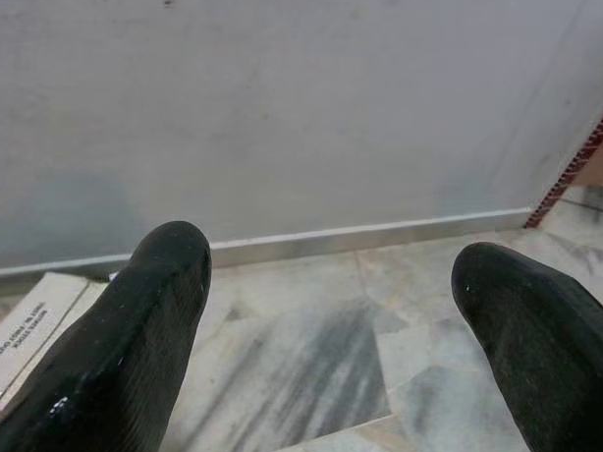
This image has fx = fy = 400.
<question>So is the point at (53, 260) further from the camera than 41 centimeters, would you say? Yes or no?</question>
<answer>Yes.</answer>
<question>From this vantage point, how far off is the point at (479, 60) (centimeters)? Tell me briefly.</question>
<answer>From the lens, the point at (479, 60) is about 91.9 centimeters away.</answer>
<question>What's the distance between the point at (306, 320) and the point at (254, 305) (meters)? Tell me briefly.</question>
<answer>From the point at (306, 320) to the point at (254, 305) it is 0.142 meters.</answer>
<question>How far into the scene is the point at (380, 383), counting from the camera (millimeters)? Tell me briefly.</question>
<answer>In this image, the depth of the point at (380, 383) is roughly 939 millimeters.</answer>
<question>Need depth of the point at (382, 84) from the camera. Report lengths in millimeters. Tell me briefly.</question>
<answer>Measured from the camera, the point at (382, 84) is 890 millimeters away.</answer>
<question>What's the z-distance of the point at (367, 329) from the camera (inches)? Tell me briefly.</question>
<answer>Looking through the camera, the point at (367, 329) is about 40.8 inches away.</answer>
